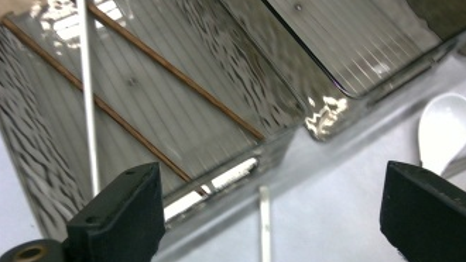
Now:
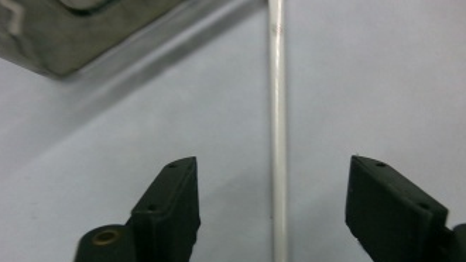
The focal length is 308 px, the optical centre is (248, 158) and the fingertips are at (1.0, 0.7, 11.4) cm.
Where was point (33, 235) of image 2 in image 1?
out of view
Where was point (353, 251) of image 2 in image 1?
out of view
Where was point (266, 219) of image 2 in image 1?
out of view
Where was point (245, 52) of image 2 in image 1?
[244, 239]
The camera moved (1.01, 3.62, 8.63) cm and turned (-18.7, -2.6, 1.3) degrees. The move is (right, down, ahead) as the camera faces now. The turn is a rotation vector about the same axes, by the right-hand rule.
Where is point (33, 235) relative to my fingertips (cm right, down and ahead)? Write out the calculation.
Match in image 1: out of view, so can't triangulate
Depth by eye ≈ 14.6 cm
Right of the camera = (x - centre x) * depth / focal length = (33 - 248) * 14.6 / 308 = -10.2 cm
Down from the camera = (y - centre y) * depth / focal length = (235 - 158) * 14.6 / 308 = 3.7 cm
From the fingertips = (right, down, depth) - fingertips = (-10.2, 3.7, 14.6) - (1.0, 0.7, 11.4) = (-11.2, 3.0, 3.2) cm
Between the fingers? no
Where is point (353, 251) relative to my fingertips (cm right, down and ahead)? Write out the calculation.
Match in image 1: out of view, so can't triangulate
Depth by eye ≈ 14.8 cm
Right of the camera = (x - centre x) * depth / focal length = (353 - 248) * 14.8 / 308 = 5.0 cm
Down from the camera = (y - centre y) * depth / focal length = (251 - 158) * 14.8 / 308 = 4.5 cm
From the fingertips = (right, down, depth) - fingertips = (5.0, 4.5, 14.8) - (1.0, 0.7, 11.4) = (4.0, 3.8, 3.4) cm
Between the fingers? no
